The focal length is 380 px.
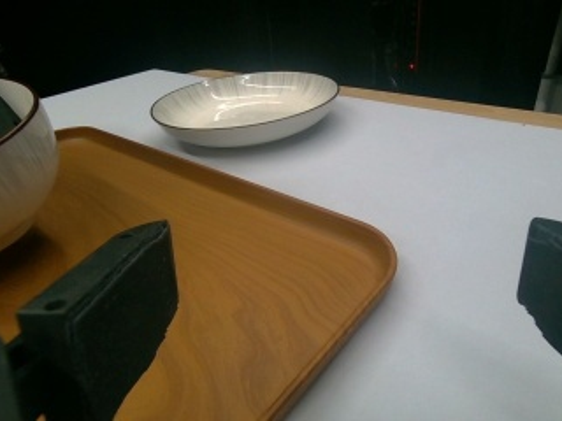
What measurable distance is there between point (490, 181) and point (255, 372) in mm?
202

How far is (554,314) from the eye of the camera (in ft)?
0.24

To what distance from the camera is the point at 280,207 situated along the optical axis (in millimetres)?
239

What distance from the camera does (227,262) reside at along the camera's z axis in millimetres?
207

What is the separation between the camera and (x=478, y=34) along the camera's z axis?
3.967 feet

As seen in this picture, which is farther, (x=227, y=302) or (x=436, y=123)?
(x=436, y=123)

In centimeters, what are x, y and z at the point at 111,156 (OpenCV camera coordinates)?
(-14.8, -4.7, 34.9)

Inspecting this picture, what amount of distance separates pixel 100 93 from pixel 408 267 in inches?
20.20

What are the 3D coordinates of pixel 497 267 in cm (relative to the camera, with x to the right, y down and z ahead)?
(10.9, 2.9, 18.2)

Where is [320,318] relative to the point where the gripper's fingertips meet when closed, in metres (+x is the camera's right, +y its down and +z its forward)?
(-0.001, 0.041, 0.055)

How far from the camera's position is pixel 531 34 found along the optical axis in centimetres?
115.4

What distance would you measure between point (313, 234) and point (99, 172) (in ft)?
0.67

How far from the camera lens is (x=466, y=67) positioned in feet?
4.20

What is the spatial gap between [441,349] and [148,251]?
12.5 centimetres

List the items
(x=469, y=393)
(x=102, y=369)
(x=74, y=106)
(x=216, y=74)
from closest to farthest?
1. (x=102, y=369)
2. (x=469, y=393)
3. (x=74, y=106)
4. (x=216, y=74)

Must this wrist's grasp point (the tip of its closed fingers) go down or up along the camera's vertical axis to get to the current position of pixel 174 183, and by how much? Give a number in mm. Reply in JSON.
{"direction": "up", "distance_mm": 27}

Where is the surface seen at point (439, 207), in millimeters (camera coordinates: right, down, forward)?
(99, -2, 231)

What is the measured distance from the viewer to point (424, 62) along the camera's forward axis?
51.66 inches

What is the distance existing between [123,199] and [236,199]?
84 millimetres

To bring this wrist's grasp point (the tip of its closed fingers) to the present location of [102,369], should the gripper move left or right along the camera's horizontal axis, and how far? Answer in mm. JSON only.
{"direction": "left", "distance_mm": 47}

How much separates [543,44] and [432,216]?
1.32 m

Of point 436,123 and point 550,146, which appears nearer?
point 550,146

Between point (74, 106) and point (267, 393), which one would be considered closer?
point (267, 393)

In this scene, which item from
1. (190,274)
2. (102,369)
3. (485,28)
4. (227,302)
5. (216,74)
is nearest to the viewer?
(102,369)

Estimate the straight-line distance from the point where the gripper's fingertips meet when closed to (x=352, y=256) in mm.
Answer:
91

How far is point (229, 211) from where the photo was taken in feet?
0.83

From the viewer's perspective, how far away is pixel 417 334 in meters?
0.16
